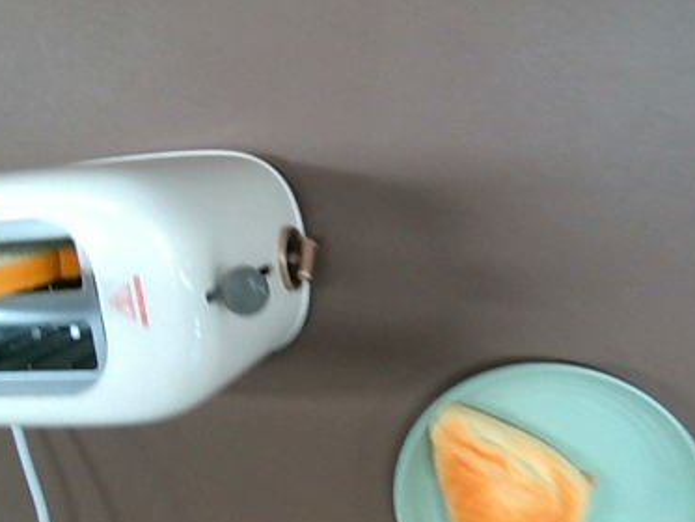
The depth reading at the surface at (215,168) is 0.412 m.
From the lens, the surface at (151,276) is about 0.332 m away.
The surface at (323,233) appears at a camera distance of 0.476 m.
